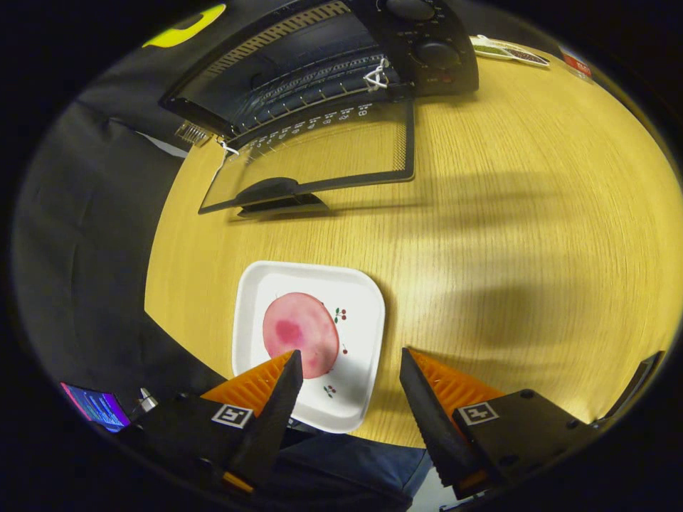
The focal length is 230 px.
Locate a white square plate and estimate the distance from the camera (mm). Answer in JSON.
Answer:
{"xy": [358, 312], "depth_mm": 174}

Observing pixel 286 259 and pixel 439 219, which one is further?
pixel 286 259

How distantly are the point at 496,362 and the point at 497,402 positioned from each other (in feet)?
0.271

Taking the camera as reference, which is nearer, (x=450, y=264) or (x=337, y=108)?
(x=450, y=264)

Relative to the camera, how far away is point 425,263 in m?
0.159

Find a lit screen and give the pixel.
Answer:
(97, 407)

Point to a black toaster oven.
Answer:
[334,56]

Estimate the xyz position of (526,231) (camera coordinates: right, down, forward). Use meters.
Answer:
(0.129, -0.022, 0.126)

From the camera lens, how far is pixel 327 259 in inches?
7.80

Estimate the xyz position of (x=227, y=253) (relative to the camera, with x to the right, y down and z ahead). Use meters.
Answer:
(-0.146, -0.005, 0.273)

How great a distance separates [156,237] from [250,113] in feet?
1.568

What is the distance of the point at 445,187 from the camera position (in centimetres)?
16.0

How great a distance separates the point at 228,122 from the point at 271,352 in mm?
331

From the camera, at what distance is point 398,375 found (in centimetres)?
15.2

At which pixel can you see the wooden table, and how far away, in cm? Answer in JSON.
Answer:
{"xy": [519, 235], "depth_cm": 12.8}

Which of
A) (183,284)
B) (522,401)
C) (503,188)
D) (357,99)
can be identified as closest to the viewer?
(522,401)

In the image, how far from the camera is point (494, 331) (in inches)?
4.99

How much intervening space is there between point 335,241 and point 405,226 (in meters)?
0.061

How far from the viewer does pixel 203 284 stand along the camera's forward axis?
0.295 m

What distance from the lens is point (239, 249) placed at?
26.1 cm

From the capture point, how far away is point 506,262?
0.428 ft
